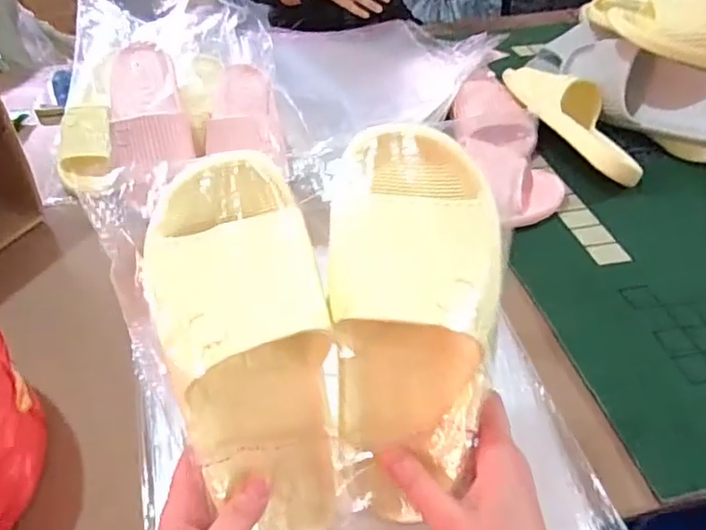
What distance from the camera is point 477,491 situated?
1.198 feet

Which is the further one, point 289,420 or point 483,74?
point 483,74

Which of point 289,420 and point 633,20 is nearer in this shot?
point 289,420

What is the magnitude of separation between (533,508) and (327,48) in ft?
2.817

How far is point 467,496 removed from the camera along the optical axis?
1.196 ft

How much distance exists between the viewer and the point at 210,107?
78.5 centimetres

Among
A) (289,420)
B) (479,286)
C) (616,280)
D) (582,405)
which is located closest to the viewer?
(479,286)

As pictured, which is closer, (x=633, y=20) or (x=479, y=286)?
(x=479, y=286)

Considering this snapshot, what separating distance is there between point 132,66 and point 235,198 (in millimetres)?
496

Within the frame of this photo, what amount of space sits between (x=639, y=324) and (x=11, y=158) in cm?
70.2

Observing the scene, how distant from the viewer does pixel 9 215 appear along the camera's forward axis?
26.70 inches

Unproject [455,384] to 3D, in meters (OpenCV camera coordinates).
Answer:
(0.062, 0.073, 0.368)

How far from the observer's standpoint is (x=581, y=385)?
54.4 cm

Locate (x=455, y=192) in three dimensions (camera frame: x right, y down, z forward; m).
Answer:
(0.059, -0.043, 0.348)

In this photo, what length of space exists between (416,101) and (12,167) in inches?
20.95

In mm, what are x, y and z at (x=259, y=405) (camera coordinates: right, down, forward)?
(-59, 87, 365)

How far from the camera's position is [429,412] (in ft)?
1.235

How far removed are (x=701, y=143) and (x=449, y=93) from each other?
32.4 centimetres

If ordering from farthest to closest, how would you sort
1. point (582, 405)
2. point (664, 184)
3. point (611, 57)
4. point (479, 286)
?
point (611, 57)
point (664, 184)
point (582, 405)
point (479, 286)

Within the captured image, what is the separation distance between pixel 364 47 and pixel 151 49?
421 millimetres

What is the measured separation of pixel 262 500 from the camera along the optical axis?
14.19 inches

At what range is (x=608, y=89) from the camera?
2.675ft

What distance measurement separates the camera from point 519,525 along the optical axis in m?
0.363
